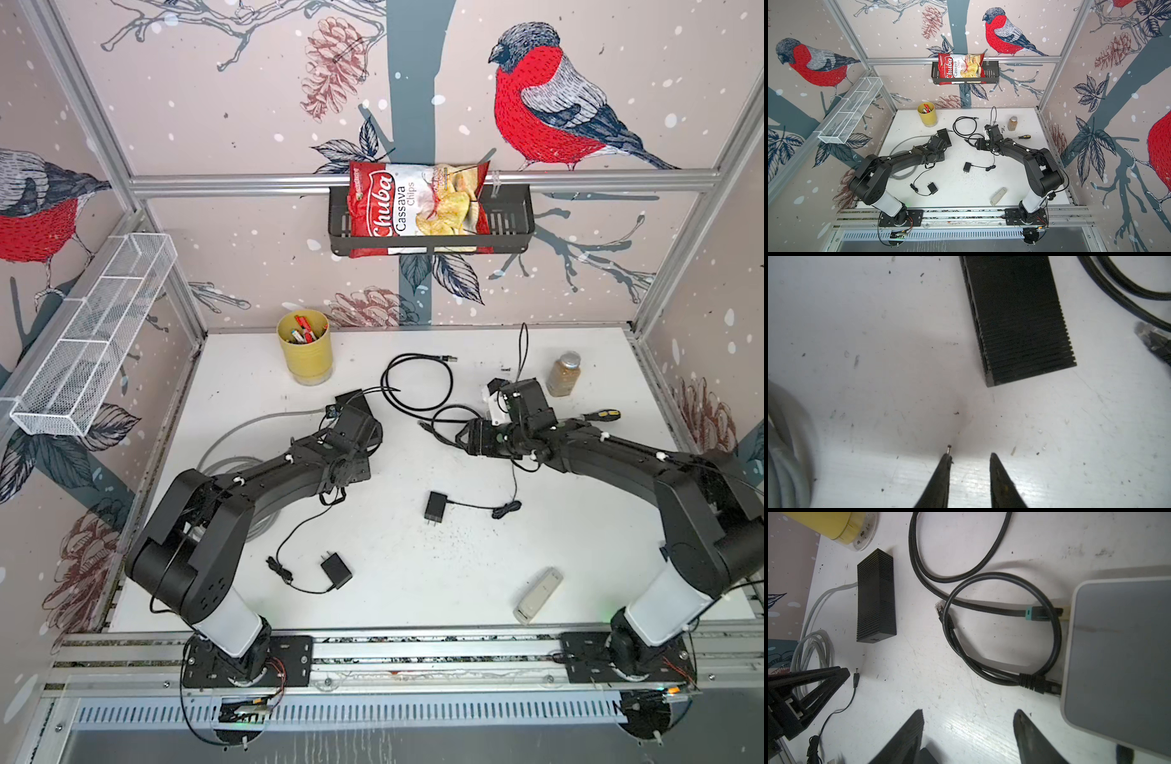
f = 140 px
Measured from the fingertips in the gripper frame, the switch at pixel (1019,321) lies 40 mm to the right, 76 mm up and 52 mm forward.
